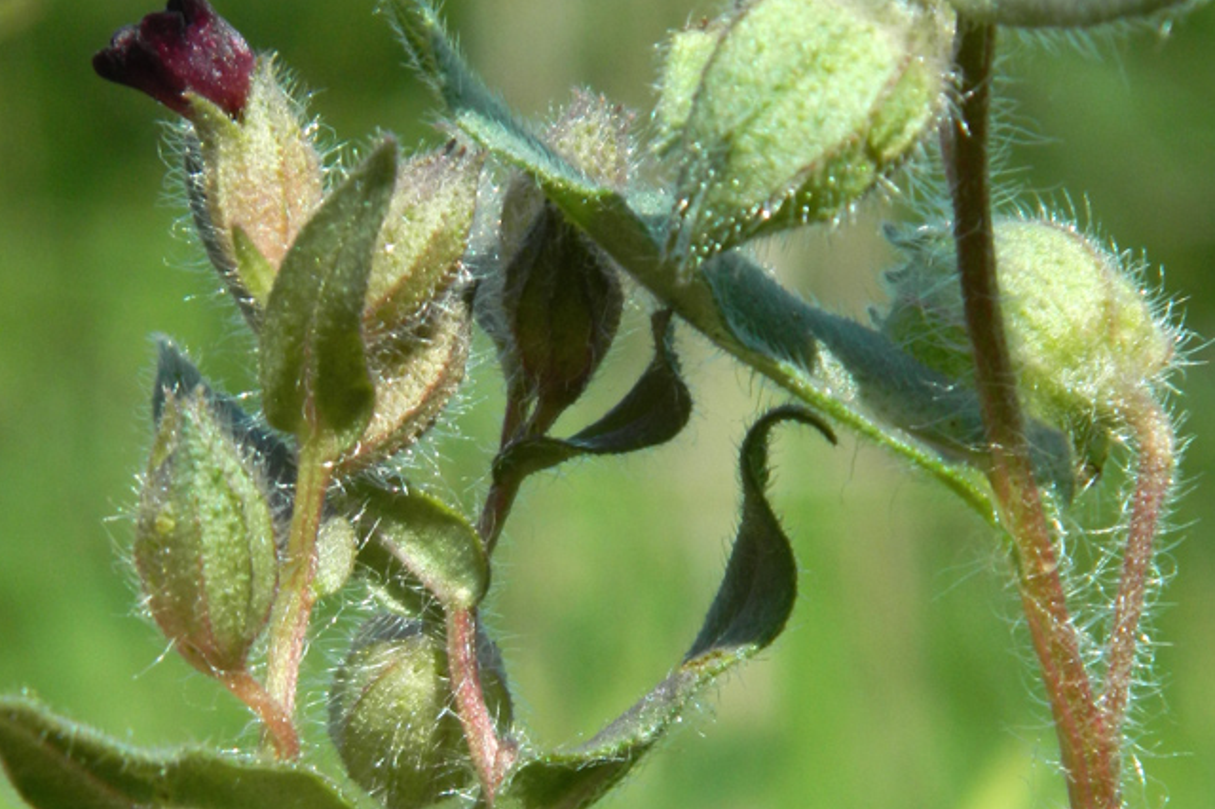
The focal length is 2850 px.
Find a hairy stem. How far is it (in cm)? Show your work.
Pixel: (1138, 553)
Edges: (1115, 735), (1157, 405)
Apparent span = √((1157 - 1115)² + (735 - 405)²) = 333 px
Actual span ≈ 1.2 cm
Distance = focal length · actual span / apparent span = 2850 · 1.2 / 333 = 10.3 cm
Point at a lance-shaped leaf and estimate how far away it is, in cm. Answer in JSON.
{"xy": [712, 289], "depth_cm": 9.5}
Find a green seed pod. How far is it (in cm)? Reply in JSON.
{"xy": [794, 107], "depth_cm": 8.6}
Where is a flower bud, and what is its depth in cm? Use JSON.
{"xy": [204, 534], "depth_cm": 9.0}
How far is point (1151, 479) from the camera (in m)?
0.10
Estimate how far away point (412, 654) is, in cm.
10.0
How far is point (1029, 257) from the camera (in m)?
0.10
